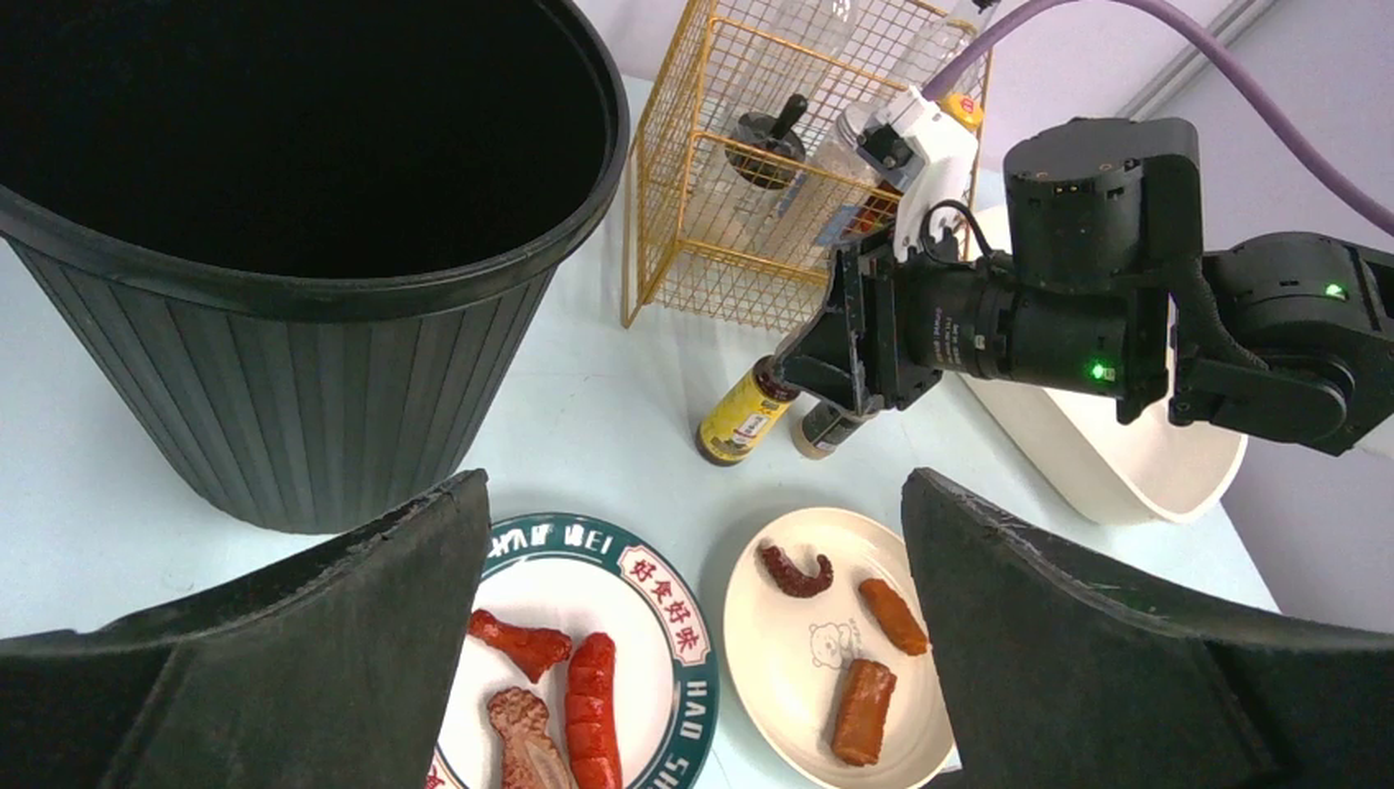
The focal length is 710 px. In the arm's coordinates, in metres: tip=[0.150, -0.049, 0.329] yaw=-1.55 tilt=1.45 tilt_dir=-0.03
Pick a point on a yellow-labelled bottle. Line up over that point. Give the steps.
Yellow-labelled bottle: at (752, 406)
Where the gripper would land: (492, 711)
Offset right in the image ≈ 0.140 m
Offset up in the image ≈ 0.197 m
Image right, in the arm's axes = (cos(yaw), sin(yaw)) = (cos(-1.55), sin(-1.55)) = (0.021, -1.000)
Image up, in the arm's axes = (-sin(yaw), cos(yaw)) = (1.000, 0.021)
Move = offset right * image right + offset up * image up = 0.140 * (0.021, -1.000) + 0.197 * (1.000, 0.021) = (0.200, -0.136) m
Goal = tip + move = (0.150, -0.049) + (0.200, -0.136) = (0.350, -0.185) m
Distance to move = sqrt(0.200^2 + (-0.136)^2) = 0.242 m
Lined up to begin with (within 0.02 m)? 0.242 >= 0.02, so no
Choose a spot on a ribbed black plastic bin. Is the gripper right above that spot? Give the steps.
Ribbed black plastic bin: at (311, 176)
Where the gripper would land: (492, 711)
Offset right in the image ≈ -0.158 m
Offset up in the image ≈ 0.262 m
Image right, in the arm's axes = (cos(yaw), sin(yaw)) = (cos(-1.55), sin(-1.55)) = (0.021, -1.000)
Image up, in the arm's axes = (-sin(yaw), cos(yaw)) = (1.000, 0.021)
Move = offset right * image right + offset up * image up = -0.158 * (0.021, -1.000) + 0.262 * (1.000, 0.021) = (0.259, 0.164) m
Goal = tip + move = (0.150, -0.049) + (0.259, 0.164) = (0.409, 0.115) m
Distance to move = sqrt(0.259^2 + 0.164^2) = 0.307 m
Lined up (within 0.02 m)? 0.307 >= 0.02, so no
